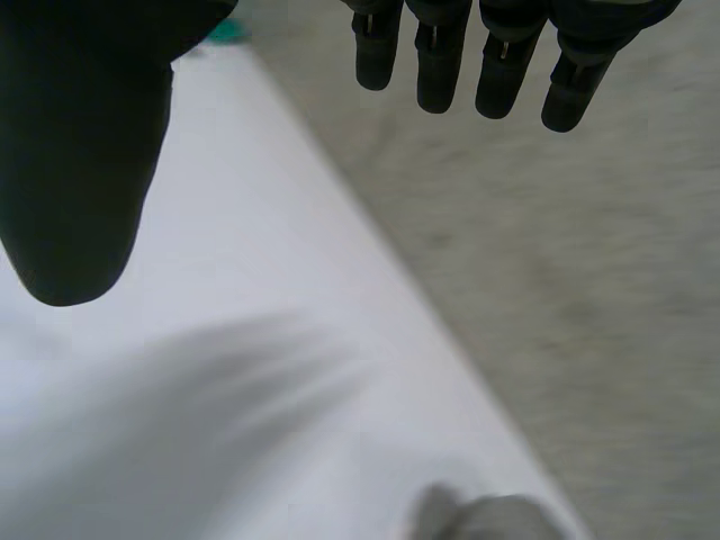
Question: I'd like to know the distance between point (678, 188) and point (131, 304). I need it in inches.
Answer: ~22.4 in

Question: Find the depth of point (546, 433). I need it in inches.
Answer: ~22.7 in

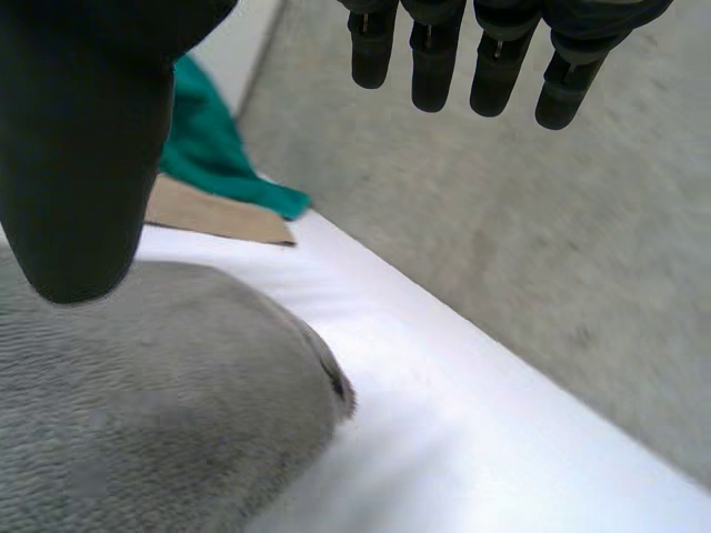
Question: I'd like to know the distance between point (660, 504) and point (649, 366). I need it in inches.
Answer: ~6.7 in

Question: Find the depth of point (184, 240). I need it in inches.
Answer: ~17.4 in

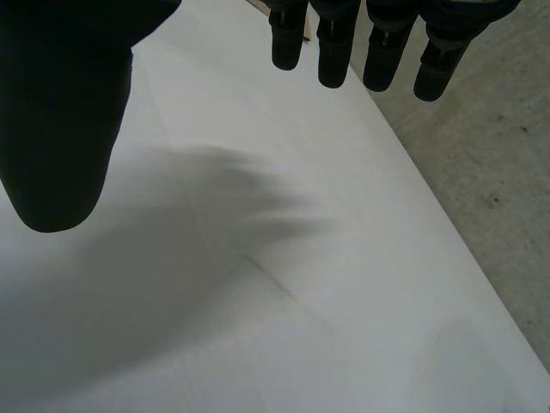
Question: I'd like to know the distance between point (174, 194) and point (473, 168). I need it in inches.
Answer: ~22.1 in

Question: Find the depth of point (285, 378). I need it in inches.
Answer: ~6.6 in

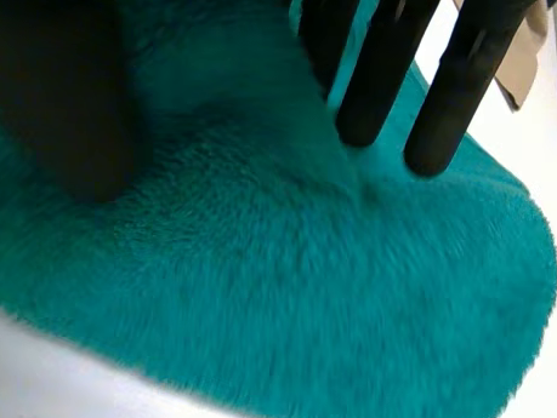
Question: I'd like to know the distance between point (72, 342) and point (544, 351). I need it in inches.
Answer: ~15.7 in

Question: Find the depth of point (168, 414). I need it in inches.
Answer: ~5.5 in

